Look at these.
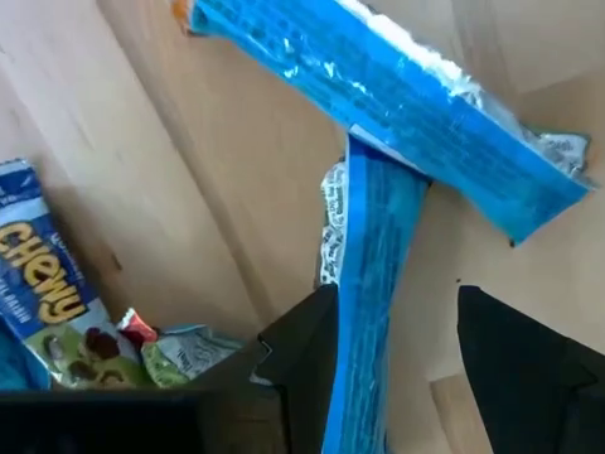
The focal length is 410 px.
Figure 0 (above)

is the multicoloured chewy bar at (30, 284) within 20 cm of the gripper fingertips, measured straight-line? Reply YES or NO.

YES

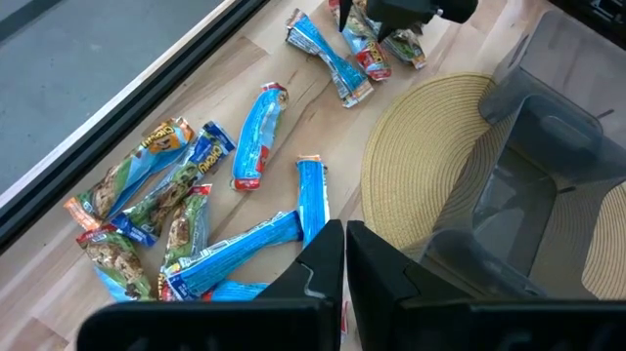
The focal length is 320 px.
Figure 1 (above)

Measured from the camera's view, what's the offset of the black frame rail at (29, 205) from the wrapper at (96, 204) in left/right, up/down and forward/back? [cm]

left 5.8 cm, down 0.1 cm, back 0.2 cm

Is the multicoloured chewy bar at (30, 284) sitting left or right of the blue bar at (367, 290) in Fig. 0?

left

